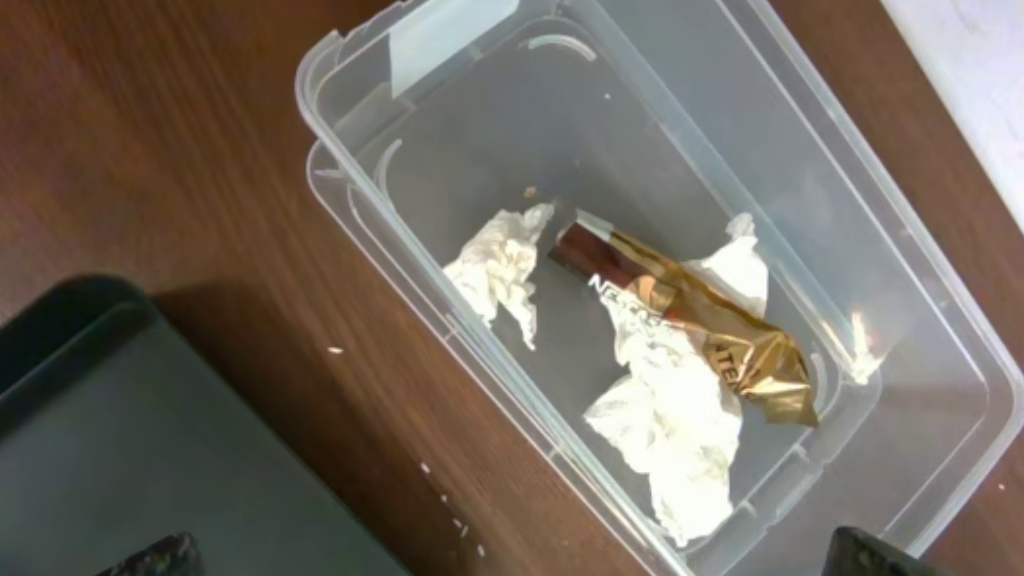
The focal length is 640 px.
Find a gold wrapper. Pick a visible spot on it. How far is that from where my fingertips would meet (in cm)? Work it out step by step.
Where the fingertips would meet: at (514, 566), depth ≈ 9.5 cm
Gold wrapper: at (749, 350), depth ≈ 32.8 cm
Ahead = object depth - fingertip depth = 32.8 - 9.5 = 23.3 cm
Right of the fingertips ≈ 12.0 cm
Down from the fingertips ≈ -2.9 cm
Total distance = √(ahead² + right² + down²) = √(23.3² + 12.0² + (-2.9)²) = 26.4 cm
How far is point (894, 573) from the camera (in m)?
0.079
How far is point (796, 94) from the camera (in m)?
0.294
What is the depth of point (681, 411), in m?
0.335
